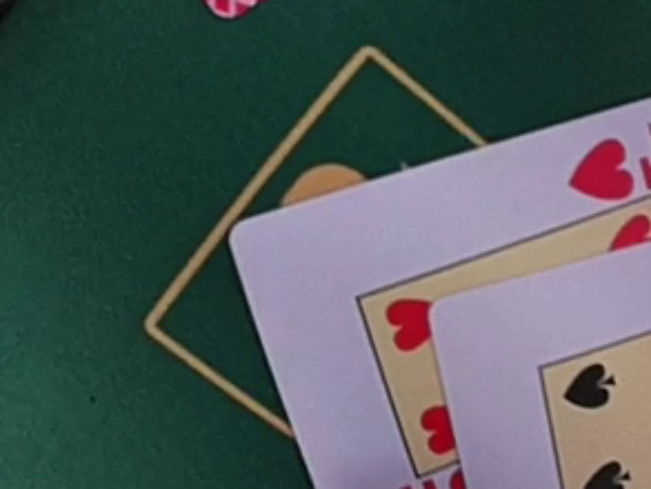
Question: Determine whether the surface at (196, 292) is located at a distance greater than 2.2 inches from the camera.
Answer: Yes.

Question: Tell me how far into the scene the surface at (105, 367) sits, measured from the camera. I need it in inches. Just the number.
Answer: 4.4

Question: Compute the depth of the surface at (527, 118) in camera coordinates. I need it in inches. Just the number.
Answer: 4.7

